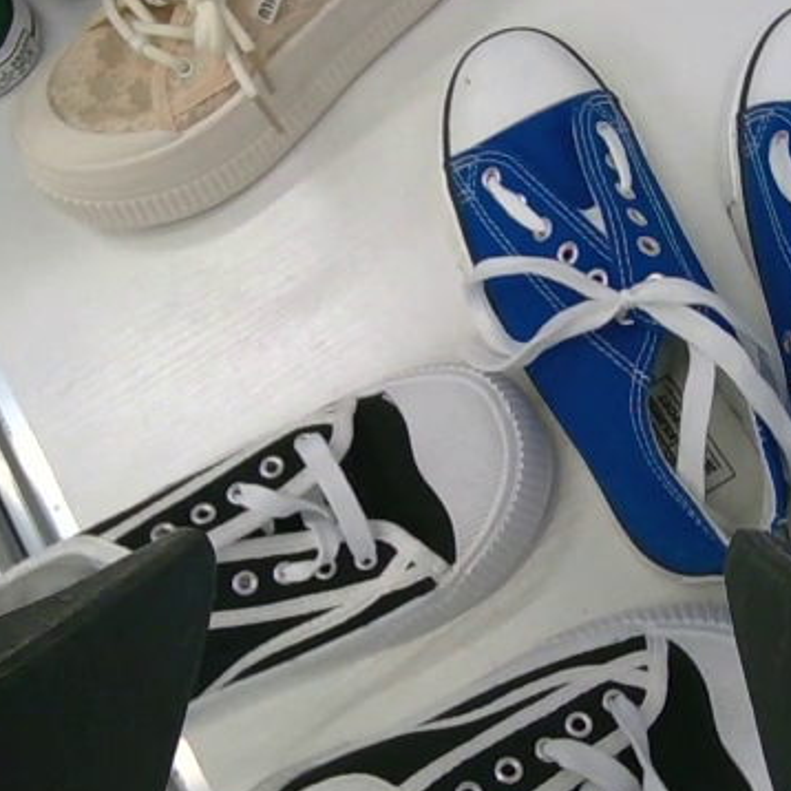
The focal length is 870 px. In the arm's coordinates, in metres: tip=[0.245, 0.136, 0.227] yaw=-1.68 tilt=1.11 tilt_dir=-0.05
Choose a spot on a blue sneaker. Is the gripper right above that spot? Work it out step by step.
Blue sneaker: at (593, 297)
Where the gripper would land: (530, 608)
Offset right in the picture ≈ 0.028 m
Offset up in the picture ≈ 0.107 m
Picture right, in the arm's axes = (cos(yaw), sin(yaw)) = (cos(-1.68), sin(-1.68)) = (-0.109, -0.994)
Picture up, in the arm's axes = (-sin(yaw), cos(yaw)) = (0.994, -0.109)
Move = offset right × picture right + offset up × picture up = 0.028 × (-0.109, -0.994) + 0.107 × (0.994, -0.109) = (0.103, -0.039) m
New position = tip + move = (0.245, 0.136) + (0.103, -0.039) = (0.348, 0.097) m
Distance to move = √(0.103² + (-0.039)²) = 0.110 m
Lined up (within 0.02 m)? 0.110 ≥ 0.02, so no
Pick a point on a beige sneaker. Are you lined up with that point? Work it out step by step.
Beige sneaker: at (219, 45)
Where the gripper would land: (530, 608)
Offset right in the picture ≈ -0.120 m
Offset up in the picture ≈ 0.223 m
Picture right, in the arm's axes = (cos(yaw), sin(yaw)) = (cos(-1.68), sin(-1.68)) = (-0.109, -0.994)
Picture up, in the arm's axes = (-sin(yaw), cos(yaw)) = (0.994, -0.109)
Move = offset right × picture right + offset up × picture up = -0.120 × (-0.109, -0.994) + 0.223 × (0.994, -0.109) = (0.235, 0.095) m
New position = tip + move = (0.245, 0.136) + (0.235, 0.095) = (0.480, 0.231) m
Distance to move = √(0.235² + 0.095²) = 0.253 m
Lined up (within 0.02 m)? 0.253 ≥ 0.02, so no
